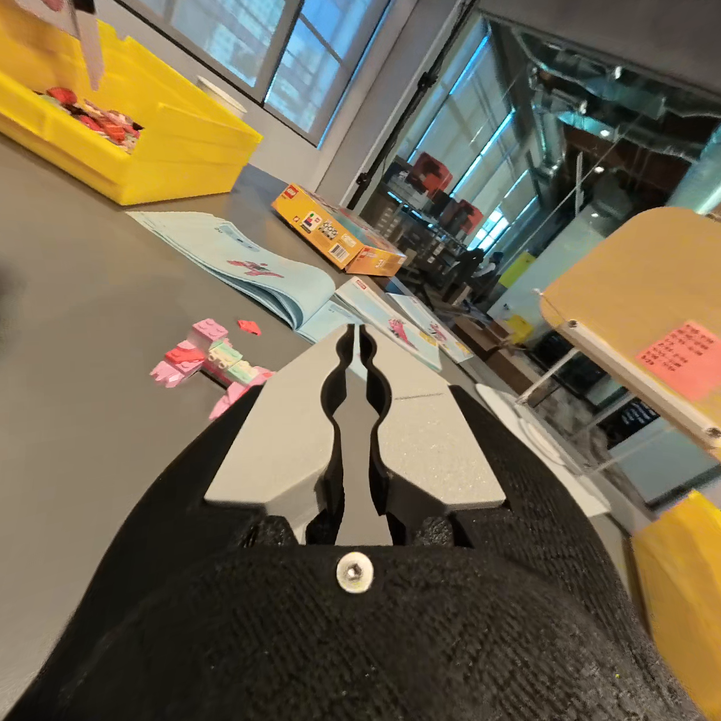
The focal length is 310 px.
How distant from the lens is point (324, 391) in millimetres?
94

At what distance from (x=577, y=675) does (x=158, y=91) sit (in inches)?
27.15

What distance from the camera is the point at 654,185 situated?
436.7 centimetres

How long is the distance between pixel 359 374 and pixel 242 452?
0.258 meters

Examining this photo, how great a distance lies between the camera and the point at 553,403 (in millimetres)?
4420

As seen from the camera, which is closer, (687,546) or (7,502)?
(7,502)

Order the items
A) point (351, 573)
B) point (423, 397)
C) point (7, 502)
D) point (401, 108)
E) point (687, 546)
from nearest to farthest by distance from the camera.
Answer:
point (351, 573), point (423, 397), point (7, 502), point (687, 546), point (401, 108)

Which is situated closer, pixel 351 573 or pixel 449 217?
pixel 351 573

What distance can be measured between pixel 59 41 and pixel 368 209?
3805mm

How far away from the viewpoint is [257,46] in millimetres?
2417

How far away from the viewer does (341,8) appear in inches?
101.55

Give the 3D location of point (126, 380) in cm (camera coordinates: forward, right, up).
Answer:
(17.5, -13.1, -1.1)

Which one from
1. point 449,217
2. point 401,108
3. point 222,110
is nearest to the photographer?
point 222,110

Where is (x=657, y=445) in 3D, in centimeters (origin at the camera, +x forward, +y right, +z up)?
(361.8, 337.6, -96.3)

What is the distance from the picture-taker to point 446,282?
3886 mm

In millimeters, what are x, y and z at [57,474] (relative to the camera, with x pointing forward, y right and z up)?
(128, -124, -47)

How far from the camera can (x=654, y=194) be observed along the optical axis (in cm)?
468.1

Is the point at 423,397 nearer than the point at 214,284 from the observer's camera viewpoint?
Yes

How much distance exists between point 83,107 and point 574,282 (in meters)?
0.732

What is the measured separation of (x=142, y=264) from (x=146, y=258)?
0.44 inches

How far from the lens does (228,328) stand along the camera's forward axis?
26.1 centimetres

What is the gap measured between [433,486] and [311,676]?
0.037m

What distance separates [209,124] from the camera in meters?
0.332
